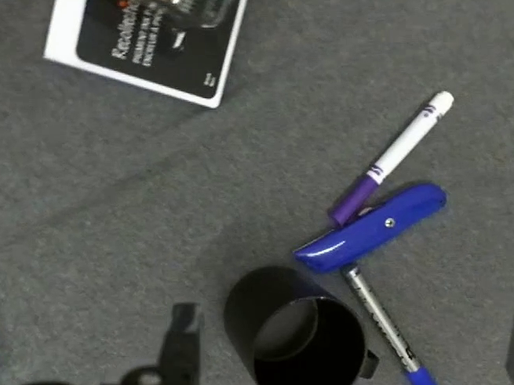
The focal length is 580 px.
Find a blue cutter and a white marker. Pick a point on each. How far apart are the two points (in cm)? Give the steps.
Blue cutter: pixel (380, 231), depth ≈ 48.0 cm
White marker: pixel (407, 145), depth ≈ 47.5 cm
Gap across the image ≈ 7.4 cm
Depth gap = 48.0 − 47.5 = 0.5 cm
Total distance = √(gap across the image² + depth gap²) = √(7.4² + 0.5²) = 7.4 cm
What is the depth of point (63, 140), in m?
0.41
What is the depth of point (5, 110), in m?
0.40
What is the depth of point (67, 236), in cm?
42.9
